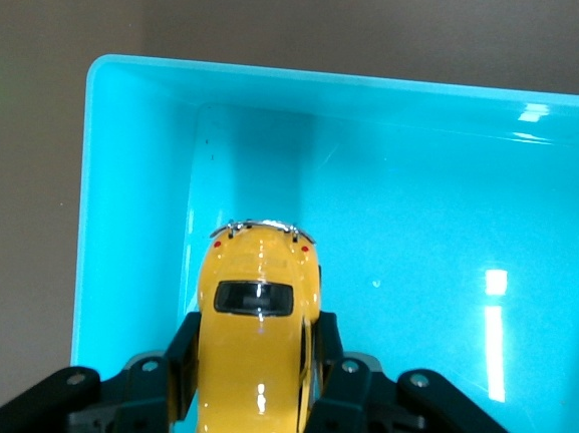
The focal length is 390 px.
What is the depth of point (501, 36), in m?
0.241
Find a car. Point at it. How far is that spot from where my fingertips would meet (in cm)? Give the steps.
Where the fingertips would meet: pixel (262, 335), depth ≈ 16.4 cm
Car: pixel (257, 328), depth ≈ 13.4 cm
Forward = object depth - fingertip depth = 13.4 - 16.4 = -3.0 cm
Right of the fingertips ≈ 0.0 cm
Down from the fingertips ≈ -1.3 cm
Distance = √(forward² + right² + down²) = √((-3.0)² + 0.0² + (-1.3)²) = 3.3 cm
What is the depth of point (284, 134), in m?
0.284
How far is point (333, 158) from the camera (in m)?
0.275
